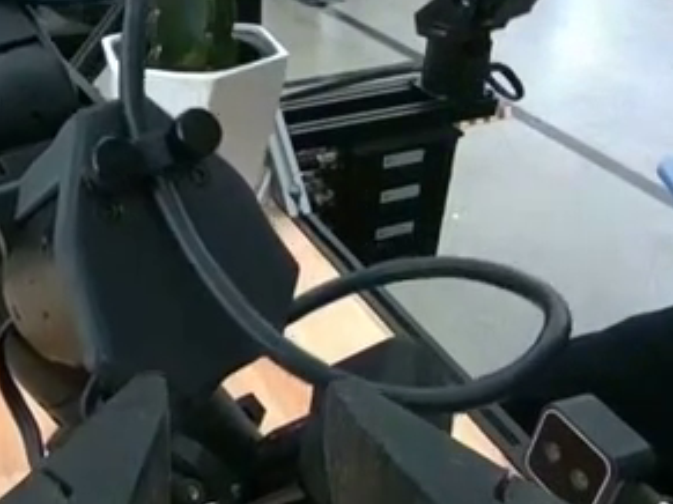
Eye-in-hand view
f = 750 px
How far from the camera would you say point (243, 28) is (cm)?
The depth is 57.9 centimetres.
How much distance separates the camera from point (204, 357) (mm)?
Its depth is about 186 millimetres.
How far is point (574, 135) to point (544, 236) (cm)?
It's about 73.3 centimetres.
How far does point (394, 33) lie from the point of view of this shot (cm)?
It's about 345.1 centimetres away.
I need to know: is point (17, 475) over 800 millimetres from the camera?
Nope
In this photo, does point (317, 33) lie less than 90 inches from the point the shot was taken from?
Nope
